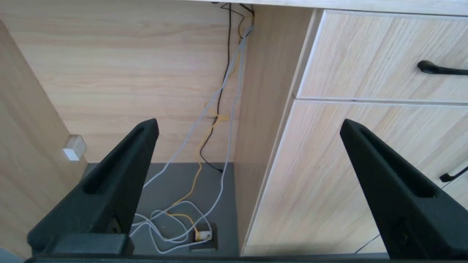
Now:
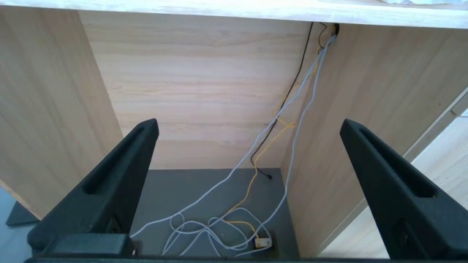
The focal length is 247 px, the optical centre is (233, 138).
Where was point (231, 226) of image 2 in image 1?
[173, 218]
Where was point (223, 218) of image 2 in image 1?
[166, 211]
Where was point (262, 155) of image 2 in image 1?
[212, 148]
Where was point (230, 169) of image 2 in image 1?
[182, 163]
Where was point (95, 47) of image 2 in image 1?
[17, 37]
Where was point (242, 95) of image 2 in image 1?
[177, 87]
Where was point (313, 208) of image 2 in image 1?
[244, 201]
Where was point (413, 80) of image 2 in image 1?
[279, 65]
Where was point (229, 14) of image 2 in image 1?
out of view
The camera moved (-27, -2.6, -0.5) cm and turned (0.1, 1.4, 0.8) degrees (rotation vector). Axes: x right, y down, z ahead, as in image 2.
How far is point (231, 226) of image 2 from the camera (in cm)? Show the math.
In image 1: (173, 218)
Lens distortion: small
Without the rotation = (173, 218) rotated by (-0.1, -1.4, -0.8) degrees = (168, 220)
Disparity in x = 168 − 231 = -63 px
Pixels from centre = 168 − 233 = -65 px
Depth = (focal length × move right − pixels from centre × move ahead) / disparity = (247 × (-27) − (-65) × (-0.5)) / (-63) = (-6669 − 32.5) / (-63) = -6701.5 / (-63) = 106.4 cm
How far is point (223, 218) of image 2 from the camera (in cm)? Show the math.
In image 1: (166, 211)
Lens distortion: small
Without the rotation = (166, 211) rotated by (-0.1, -1.4, -0.8) degrees = (160, 213)
Disparity in x = 160 − 223 = -63 px
Pixels from centre = 160 − 233 = -73 px
Depth = (focal length × move right − pixels from centre × move ahead) / disparity = (247 × (-27) − (-73) × (-0.5)) / (-63) = (-6669 − 36.5) / (-63) = -6705.5 / (-63) = 106.4 cm
